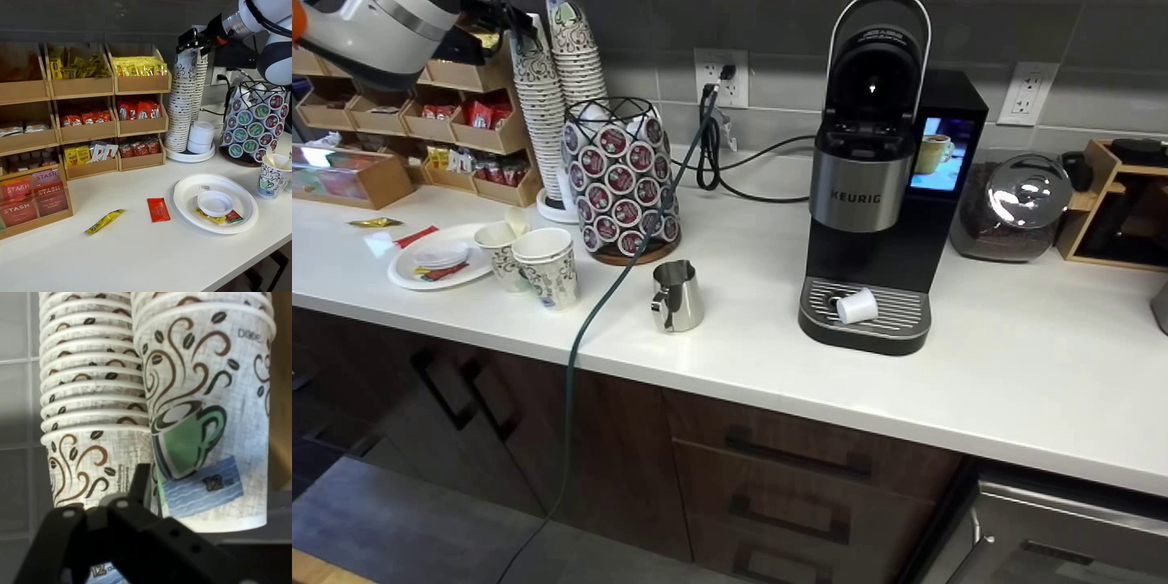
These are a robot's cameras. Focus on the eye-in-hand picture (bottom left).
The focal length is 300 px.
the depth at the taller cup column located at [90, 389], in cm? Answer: 18.4 centimetres
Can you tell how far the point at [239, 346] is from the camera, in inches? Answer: 5.7 inches
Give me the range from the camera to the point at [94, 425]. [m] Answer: 0.176 metres
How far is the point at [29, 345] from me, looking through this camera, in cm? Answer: 37.5 centimetres
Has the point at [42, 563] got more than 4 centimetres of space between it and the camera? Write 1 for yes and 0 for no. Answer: 1
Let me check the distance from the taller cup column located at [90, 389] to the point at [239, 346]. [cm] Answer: 9.0 centimetres
